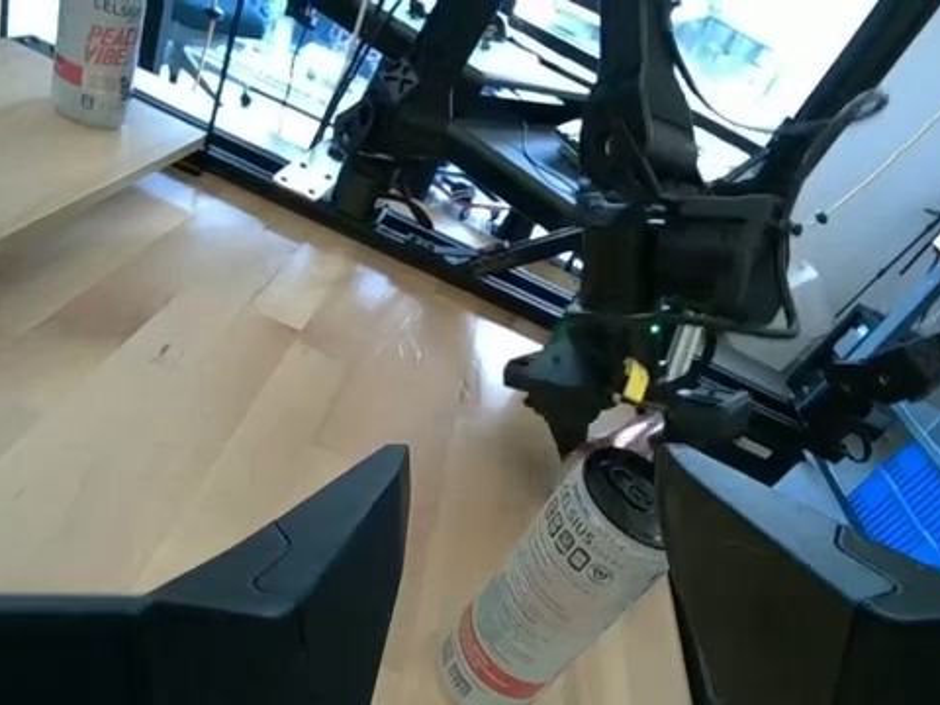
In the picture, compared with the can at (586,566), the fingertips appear higher.
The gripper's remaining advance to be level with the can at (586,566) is 118 millimeters.
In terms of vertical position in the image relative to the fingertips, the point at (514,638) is further down.
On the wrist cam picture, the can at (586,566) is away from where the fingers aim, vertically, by 112 millimeters down.
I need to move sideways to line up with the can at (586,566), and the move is 36 millimeters to the right.
